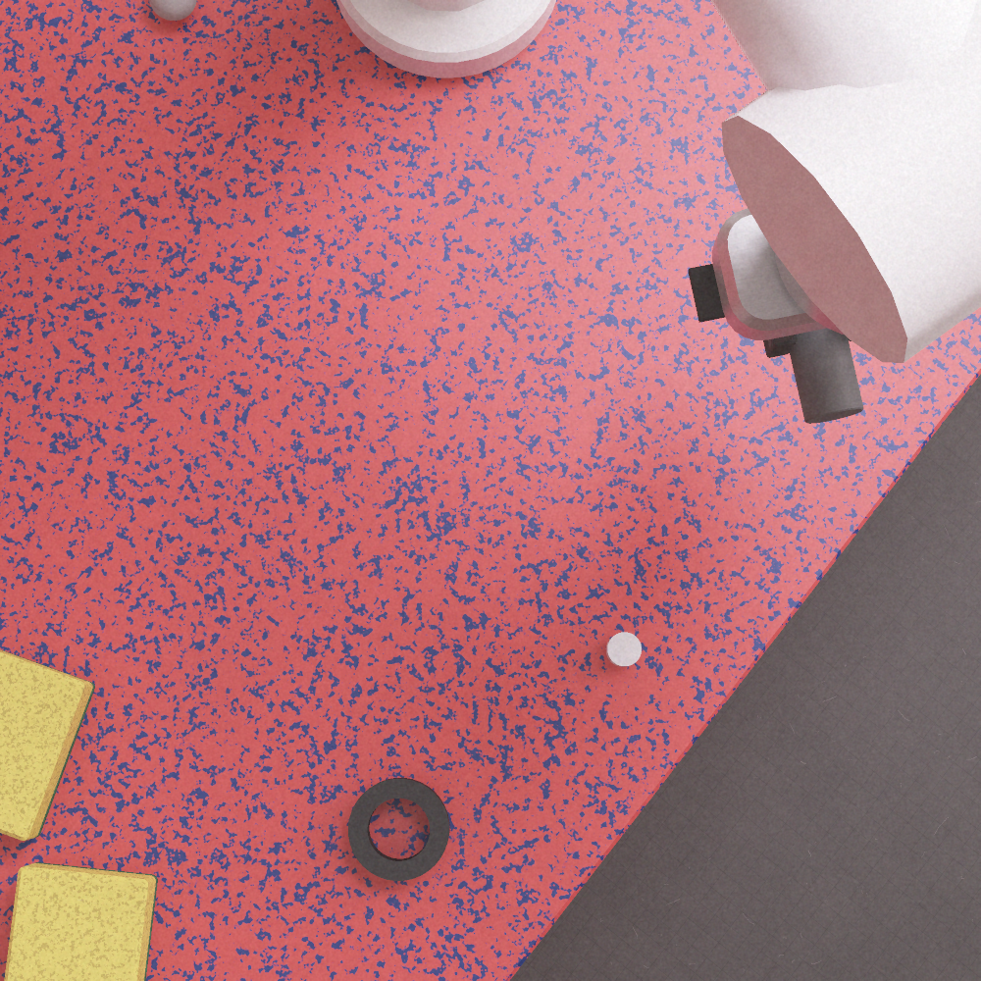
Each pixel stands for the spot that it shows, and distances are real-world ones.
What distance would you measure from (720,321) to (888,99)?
500mm

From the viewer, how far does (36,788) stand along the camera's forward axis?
106.7 cm

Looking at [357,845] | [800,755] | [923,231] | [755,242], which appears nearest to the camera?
[923,231]

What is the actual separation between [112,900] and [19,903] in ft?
0.154

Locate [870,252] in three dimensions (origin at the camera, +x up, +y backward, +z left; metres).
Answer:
(0.070, -0.624, -0.113)

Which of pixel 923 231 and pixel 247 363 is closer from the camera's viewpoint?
pixel 923 231

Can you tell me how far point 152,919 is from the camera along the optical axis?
1.089m

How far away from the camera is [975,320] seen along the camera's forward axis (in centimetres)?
112.9

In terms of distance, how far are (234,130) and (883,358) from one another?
54.9cm

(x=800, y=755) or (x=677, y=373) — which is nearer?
(x=677, y=373)

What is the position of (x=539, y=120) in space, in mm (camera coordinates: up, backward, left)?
(200, -1139, -26)

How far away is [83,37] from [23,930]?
0.475 m

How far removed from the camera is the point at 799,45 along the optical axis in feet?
2.085

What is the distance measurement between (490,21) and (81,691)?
40.9 cm

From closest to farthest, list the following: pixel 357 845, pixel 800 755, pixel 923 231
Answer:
pixel 923 231 → pixel 357 845 → pixel 800 755

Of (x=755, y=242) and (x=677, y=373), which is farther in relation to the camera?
(x=677, y=373)

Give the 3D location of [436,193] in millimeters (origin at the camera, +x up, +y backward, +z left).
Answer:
(160, -1135, 29)

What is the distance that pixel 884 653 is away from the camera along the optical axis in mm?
1802

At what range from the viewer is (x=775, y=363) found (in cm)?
112.6

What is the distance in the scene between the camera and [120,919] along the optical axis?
41.67 inches

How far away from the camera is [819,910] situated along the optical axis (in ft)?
5.836

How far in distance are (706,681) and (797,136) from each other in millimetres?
519

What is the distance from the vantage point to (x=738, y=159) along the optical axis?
0.683 meters
